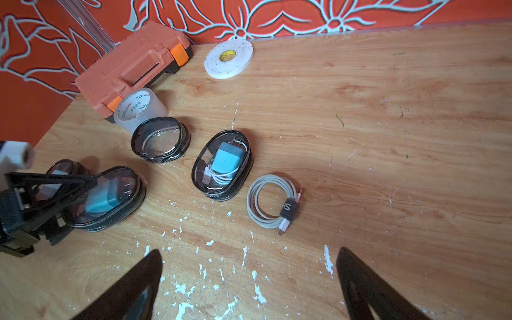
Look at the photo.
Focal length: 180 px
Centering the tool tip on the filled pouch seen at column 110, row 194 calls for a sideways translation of 22.8 centimetres left.
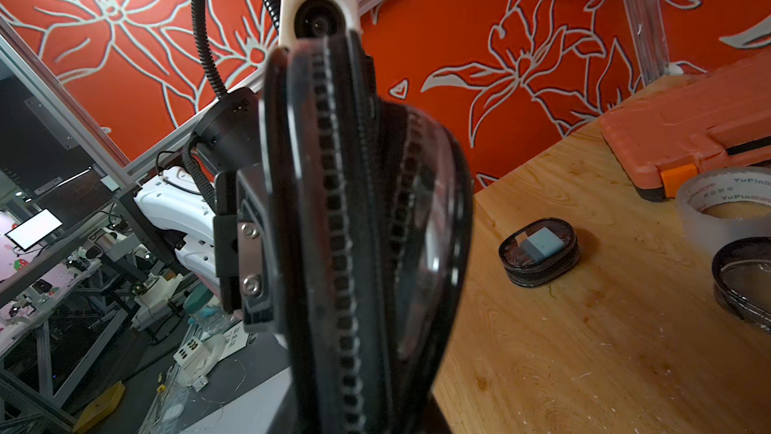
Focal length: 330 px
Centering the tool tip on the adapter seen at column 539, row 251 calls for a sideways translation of 24.5 centimetres right.
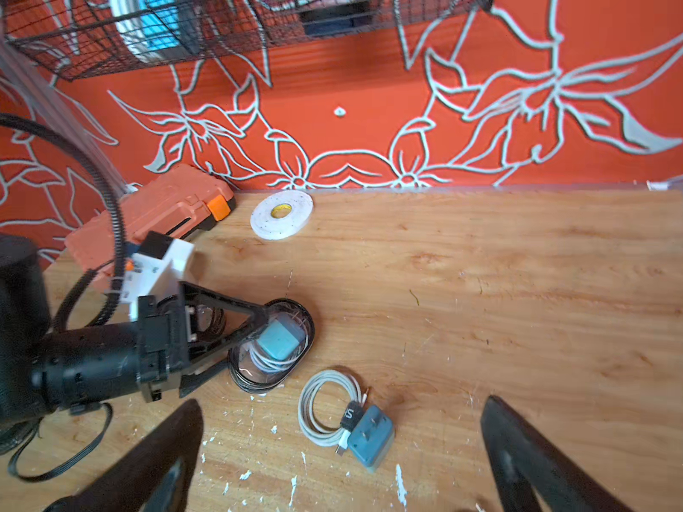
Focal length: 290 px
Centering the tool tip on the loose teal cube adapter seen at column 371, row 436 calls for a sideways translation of 2.3 centimetres right.
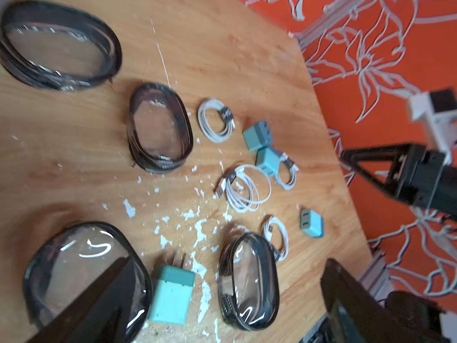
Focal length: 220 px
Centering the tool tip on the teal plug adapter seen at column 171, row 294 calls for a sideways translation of 5.9 centimetres left.
